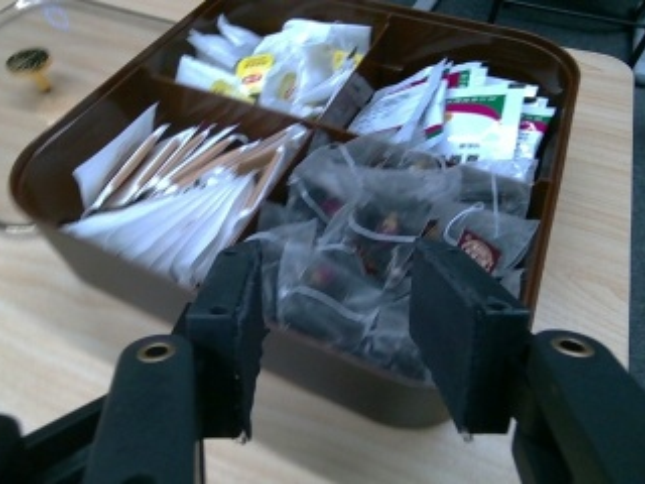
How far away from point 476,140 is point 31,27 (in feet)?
1.418

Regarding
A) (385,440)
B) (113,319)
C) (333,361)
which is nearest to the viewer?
(333,361)

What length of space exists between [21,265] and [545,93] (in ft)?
1.136

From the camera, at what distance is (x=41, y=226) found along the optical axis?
0.202 metres

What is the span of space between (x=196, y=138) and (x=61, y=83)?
0.180m

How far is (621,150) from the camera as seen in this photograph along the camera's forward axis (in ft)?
1.048

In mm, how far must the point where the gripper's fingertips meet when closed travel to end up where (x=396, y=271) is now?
86

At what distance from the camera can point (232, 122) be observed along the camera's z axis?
10.63 inches

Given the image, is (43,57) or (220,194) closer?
(220,194)

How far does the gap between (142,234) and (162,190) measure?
0.137ft

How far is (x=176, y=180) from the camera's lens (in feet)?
0.792

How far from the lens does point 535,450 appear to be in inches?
2.63

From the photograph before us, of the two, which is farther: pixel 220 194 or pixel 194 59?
pixel 194 59

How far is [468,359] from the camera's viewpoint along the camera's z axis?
7.4 centimetres

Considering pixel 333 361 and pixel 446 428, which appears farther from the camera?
pixel 446 428

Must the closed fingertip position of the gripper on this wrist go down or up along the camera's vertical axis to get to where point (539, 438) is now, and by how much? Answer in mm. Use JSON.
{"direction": "down", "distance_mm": 23}

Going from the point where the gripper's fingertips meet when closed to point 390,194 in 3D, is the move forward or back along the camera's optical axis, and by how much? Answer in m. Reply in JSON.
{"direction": "forward", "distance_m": 0.089}

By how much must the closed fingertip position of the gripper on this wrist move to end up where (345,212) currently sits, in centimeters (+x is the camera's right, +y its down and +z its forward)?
(0.7, -2.0, 9.9)

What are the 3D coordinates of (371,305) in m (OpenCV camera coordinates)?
(0.021, 0.027, 0.188)

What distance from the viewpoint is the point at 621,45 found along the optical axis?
1592 millimetres

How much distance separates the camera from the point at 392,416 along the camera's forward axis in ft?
0.630

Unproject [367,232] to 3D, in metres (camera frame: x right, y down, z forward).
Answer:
(0.020, -0.004, 0.195)

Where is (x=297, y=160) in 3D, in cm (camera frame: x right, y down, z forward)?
(-1.4, -4.5, 24.1)

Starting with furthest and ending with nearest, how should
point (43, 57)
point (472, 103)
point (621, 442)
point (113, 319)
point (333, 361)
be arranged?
point (43, 57) > point (472, 103) > point (113, 319) > point (333, 361) > point (621, 442)

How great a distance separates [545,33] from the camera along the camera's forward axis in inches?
64.66

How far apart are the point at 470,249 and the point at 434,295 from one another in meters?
0.121

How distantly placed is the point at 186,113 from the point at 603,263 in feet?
0.885
